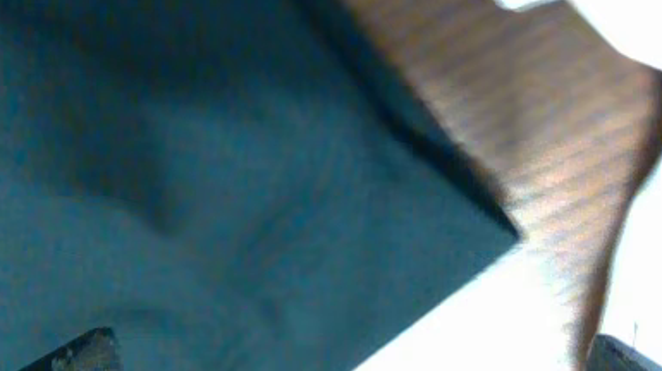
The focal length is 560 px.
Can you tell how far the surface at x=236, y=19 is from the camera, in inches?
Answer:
It's 4.2 inches away.
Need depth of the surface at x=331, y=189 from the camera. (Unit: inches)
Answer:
It's about 4.7 inches away.
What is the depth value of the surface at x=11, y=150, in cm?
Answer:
Maybe 11.5 centimetres.
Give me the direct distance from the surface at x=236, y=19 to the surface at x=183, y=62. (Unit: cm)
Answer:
My estimate is 1.3 centimetres.
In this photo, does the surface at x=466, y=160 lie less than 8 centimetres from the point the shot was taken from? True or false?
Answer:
False.
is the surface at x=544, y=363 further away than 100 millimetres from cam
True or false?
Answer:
True.
